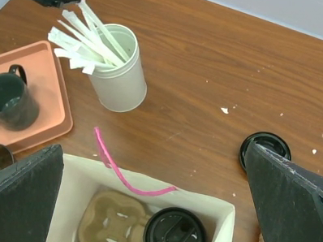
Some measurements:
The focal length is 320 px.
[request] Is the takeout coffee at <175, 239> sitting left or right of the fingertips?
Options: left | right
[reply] right
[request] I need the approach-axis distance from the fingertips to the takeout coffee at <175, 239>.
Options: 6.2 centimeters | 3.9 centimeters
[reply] 6.2 centimeters
